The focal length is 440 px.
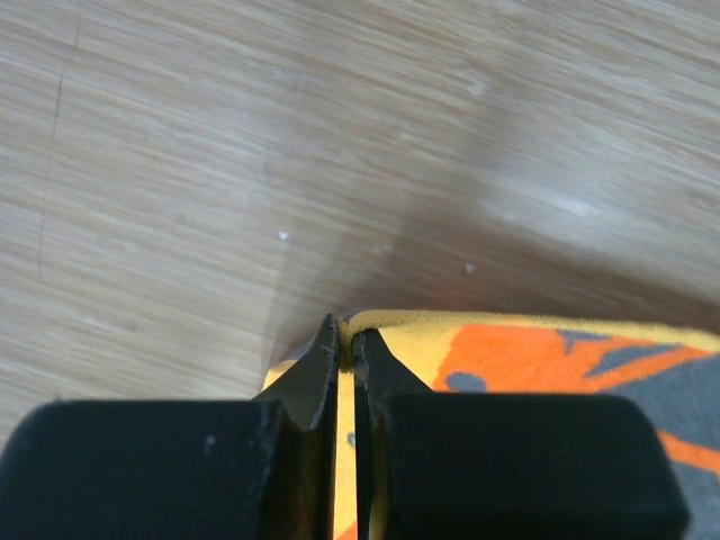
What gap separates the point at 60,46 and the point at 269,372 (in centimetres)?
16.5

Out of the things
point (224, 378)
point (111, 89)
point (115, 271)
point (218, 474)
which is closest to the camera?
point (218, 474)

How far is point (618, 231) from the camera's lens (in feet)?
0.574

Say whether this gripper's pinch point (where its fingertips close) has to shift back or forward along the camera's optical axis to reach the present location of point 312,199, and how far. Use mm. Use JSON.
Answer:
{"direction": "forward", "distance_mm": 34}

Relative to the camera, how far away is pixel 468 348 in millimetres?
198

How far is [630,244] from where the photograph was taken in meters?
0.177

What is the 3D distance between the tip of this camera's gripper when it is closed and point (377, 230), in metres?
0.052

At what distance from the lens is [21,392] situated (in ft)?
0.836

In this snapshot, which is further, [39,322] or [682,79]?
[39,322]

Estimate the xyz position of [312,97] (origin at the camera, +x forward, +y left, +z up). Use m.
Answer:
(0.165, 0.018, 0.066)

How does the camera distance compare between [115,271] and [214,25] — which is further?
[115,271]

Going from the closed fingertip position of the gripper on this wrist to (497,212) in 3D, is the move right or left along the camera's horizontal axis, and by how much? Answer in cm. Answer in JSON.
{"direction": "right", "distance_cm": 5.8}

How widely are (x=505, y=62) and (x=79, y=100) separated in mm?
165

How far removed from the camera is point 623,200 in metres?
0.169

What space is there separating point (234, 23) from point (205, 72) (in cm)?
2.1

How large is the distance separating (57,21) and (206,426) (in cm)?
19.6

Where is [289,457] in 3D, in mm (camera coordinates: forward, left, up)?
(40, 6, -17)

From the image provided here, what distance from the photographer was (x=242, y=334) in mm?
218

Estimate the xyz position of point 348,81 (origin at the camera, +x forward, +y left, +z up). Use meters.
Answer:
(0.161, 0.005, 0.070)

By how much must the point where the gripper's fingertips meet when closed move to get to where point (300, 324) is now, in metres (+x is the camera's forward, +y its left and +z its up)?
(0.062, 0.025, -0.007)

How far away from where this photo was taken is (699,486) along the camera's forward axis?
0.226m

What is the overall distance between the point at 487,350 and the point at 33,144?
0.216 metres

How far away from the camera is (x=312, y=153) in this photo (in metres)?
0.175

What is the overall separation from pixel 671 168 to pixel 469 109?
78mm

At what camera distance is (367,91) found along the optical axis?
0.532 ft

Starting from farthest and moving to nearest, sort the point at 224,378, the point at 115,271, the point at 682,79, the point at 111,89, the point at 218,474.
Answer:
the point at 224,378 > the point at 115,271 > the point at 111,89 > the point at 682,79 > the point at 218,474

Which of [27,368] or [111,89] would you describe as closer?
[111,89]
